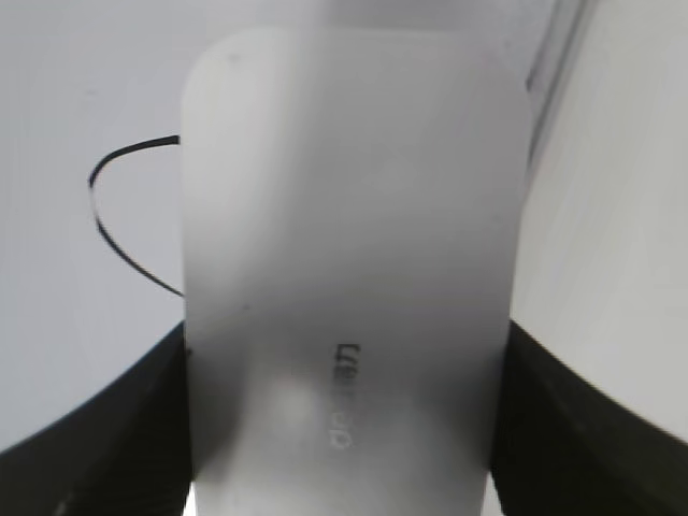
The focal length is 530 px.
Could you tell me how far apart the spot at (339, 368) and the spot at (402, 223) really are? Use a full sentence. The direct distance between the spot at (339, 368) and the spot at (402, 223) works out to 31 mm.
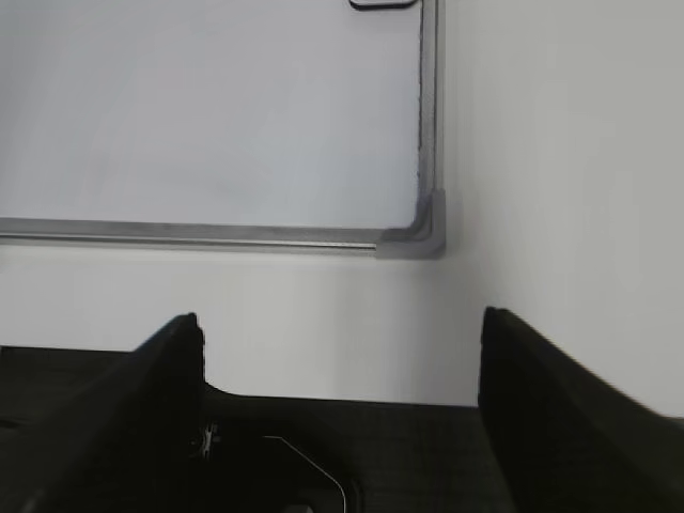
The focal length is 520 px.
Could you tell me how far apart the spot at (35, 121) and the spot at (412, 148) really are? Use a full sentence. The direct distance between the spot at (35, 121) and the spot at (412, 148) works out to 286 mm.
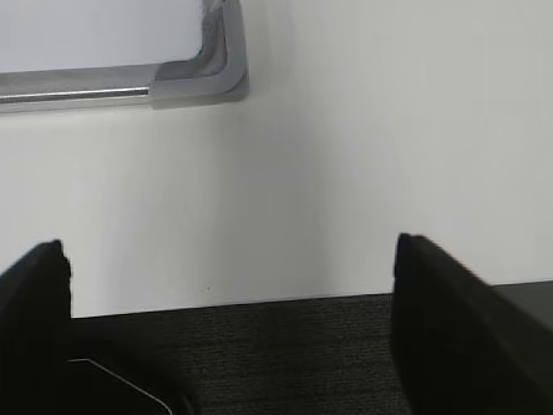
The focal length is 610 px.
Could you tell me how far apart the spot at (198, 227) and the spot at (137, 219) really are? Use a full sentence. The direct distance between the spot at (198, 227) and the spot at (137, 219) works out to 28 mm.
